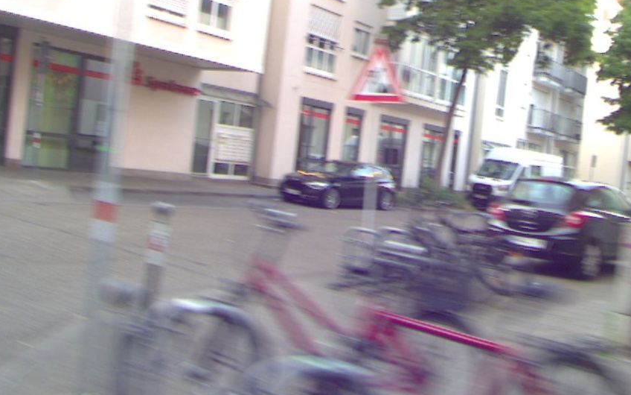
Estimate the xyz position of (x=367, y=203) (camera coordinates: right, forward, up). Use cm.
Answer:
(163, 2244, -18)

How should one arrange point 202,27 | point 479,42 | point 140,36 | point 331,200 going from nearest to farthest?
1. point 140,36
2. point 202,27
3. point 331,200
4. point 479,42

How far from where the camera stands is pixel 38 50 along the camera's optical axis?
18.5 m

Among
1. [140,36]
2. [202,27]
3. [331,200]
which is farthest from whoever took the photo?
[331,200]

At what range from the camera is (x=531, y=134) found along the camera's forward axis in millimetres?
39509

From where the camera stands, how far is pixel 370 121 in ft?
94.3

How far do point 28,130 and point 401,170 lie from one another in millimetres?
16161

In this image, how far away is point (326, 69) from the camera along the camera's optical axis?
26.4 meters

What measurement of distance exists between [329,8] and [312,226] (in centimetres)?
1225

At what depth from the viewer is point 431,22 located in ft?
80.7

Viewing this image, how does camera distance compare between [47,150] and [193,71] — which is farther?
[193,71]

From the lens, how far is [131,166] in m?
20.9

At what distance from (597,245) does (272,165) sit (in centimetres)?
1524

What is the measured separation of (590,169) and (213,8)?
41295 mm

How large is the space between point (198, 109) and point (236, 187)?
281cm

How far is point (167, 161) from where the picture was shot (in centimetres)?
2182

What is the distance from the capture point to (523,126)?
129 feet

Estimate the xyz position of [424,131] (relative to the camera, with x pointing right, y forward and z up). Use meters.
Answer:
(4.85, 32.07, 2.82)

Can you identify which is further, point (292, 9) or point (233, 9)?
point (292, 9)

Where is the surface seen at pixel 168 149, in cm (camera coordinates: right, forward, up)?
(-421, 2180, 136)

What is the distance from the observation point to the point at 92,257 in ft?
29.3

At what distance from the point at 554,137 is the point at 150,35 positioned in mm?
29133

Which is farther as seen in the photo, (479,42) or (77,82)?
(479,42)
